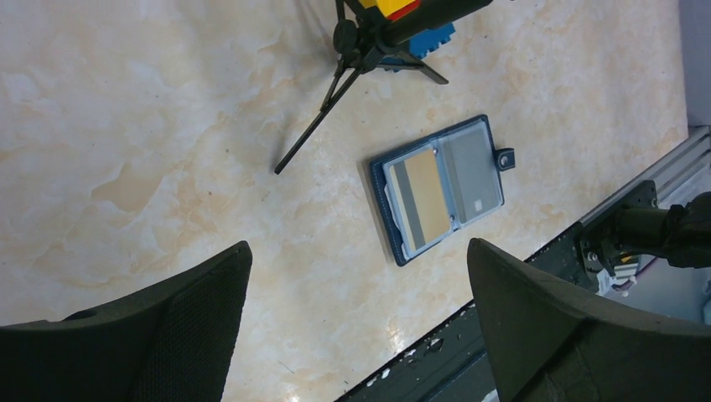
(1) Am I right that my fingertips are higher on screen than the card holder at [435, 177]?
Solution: no
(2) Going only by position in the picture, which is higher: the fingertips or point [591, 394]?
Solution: the fingertips
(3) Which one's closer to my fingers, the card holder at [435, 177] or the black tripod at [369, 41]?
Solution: black tripod
